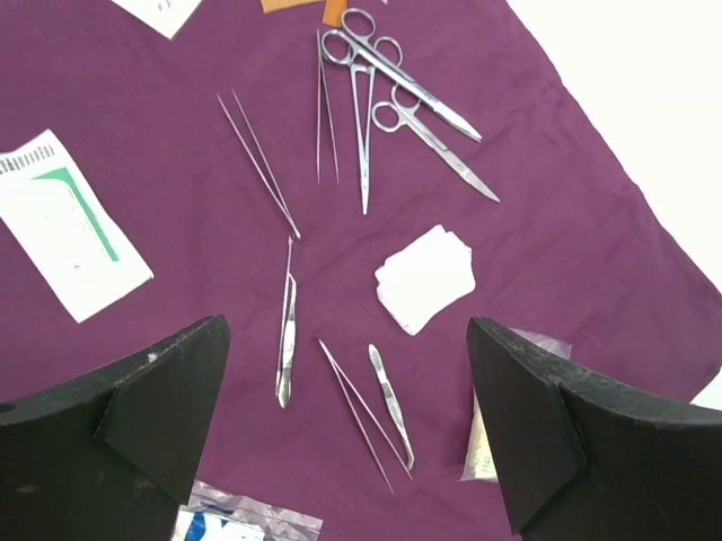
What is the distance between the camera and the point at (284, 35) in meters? 0.358 m.
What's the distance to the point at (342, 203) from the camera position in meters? 0.353 m.
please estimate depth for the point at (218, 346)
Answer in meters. 0.140 m.
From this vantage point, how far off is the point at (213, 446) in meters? 0.310 m.
